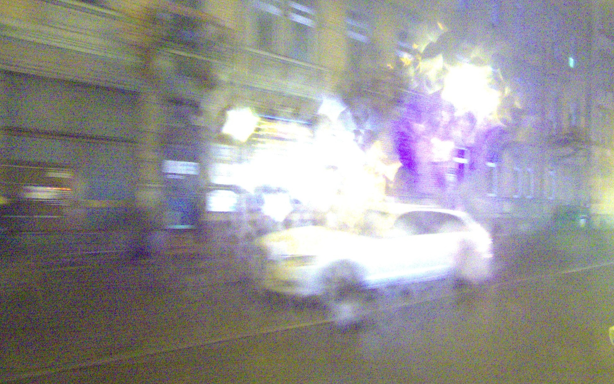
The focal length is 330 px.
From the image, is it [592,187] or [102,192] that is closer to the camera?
[102,192]

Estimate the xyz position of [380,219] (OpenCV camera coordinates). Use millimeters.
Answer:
(1227, 444, 5502)

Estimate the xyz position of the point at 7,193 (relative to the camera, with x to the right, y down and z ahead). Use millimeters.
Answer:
(-6077, 21, 6664)

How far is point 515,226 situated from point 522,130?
176 inches

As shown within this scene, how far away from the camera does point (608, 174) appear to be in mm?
21553

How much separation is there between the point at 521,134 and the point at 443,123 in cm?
421

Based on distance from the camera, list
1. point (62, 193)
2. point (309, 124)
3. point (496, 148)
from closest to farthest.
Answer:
1. point (62, 193)
2. point (309, 124)
3. point (496, 148)

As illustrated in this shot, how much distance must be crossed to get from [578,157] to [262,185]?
20.1 meters

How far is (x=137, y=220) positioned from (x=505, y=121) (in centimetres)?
1438

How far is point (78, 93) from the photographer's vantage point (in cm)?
736

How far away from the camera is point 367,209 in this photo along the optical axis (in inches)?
246

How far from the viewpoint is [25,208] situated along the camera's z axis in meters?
6.80

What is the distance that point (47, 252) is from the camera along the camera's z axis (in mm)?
6855

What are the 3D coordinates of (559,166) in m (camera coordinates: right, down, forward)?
(13.94, -1.32, 18.22)

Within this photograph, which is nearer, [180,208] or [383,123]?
[180,208]

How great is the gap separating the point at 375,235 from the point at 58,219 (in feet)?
22.0

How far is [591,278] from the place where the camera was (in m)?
6.91

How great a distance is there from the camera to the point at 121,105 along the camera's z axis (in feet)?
25.2

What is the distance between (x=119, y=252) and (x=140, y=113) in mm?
3136

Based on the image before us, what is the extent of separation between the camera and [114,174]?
7.62 meters

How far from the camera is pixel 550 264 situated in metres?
8.18

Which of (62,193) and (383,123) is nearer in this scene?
(62,193)

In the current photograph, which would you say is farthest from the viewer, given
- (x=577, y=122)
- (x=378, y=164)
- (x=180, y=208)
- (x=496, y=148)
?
(x=577, y=122)
